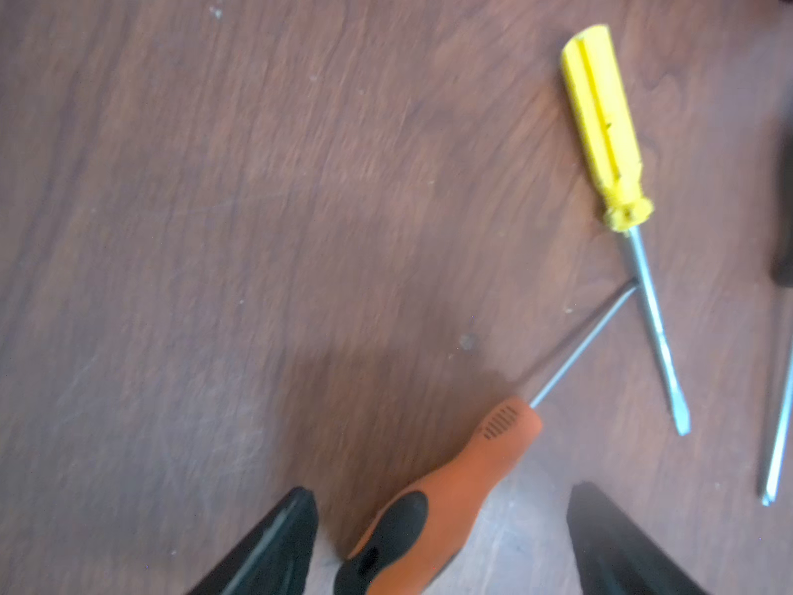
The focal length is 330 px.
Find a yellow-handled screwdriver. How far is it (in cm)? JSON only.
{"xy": [590, 67], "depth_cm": 12.1}
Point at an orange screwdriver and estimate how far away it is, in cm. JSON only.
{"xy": [418, 531], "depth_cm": 10.0}
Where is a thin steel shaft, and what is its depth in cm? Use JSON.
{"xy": [775, 463], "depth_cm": 16.7}
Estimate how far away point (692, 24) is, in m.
0.152
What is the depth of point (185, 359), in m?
0.104
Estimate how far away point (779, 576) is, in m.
0.172
